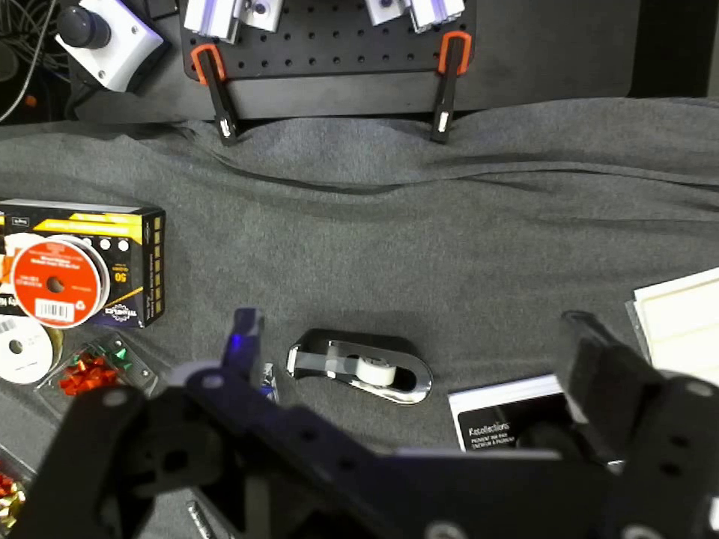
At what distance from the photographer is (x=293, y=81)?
1.965 ft

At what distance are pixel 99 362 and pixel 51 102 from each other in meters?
0.946

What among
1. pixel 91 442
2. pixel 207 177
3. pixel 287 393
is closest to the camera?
pixel 91 442

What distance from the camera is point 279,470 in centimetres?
8.7

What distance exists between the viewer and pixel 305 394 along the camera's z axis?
68.4cm

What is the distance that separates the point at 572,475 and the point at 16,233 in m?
0.649

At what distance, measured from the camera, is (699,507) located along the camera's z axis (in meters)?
0.079

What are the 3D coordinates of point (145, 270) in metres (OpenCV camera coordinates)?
(-0.242, 0.001, 0.604)

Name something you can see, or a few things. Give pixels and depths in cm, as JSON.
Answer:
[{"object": "gray cloth", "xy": [298, 246], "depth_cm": 64.4}, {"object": "black tape holder", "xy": [370, 367], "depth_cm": 61.1}]

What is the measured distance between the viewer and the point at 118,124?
0.632 meters

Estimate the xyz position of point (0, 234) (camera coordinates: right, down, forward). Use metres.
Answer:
(-0.405, -0.039, 0.589)

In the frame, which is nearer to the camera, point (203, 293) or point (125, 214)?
point (125, 214)

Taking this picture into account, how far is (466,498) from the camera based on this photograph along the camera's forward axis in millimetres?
86

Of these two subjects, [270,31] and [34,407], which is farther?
[34,407]

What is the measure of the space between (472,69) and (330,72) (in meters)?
0.152

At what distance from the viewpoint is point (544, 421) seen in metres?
0.665

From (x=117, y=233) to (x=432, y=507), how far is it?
0.582 m

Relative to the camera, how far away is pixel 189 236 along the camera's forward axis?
64.6 centimetres
